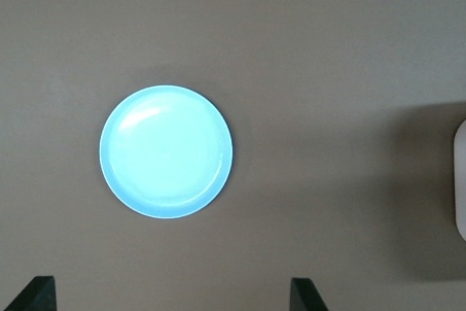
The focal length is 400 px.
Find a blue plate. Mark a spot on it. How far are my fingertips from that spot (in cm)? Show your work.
Where the fingertips would meet: at (172, 300), depth: about 16.4 cm
Blue plate: at (166, 139), depth: about 56.4 cm
Ahead = object depth - fingertip depth = 56.4 - 16.4 = 40.0 cm
Right of the fingertips: about -3.4 cm
Down from the fingertips: about -7.6 cm
Straight-line distance = sqrt(ahead^2 + right^2 + down^2) = sqrt(40.0^2 + (-3.4)^2 + (-7.6)^2) = 40.9 cm
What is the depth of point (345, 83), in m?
0.56
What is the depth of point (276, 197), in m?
0.57
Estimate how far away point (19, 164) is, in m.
0.58
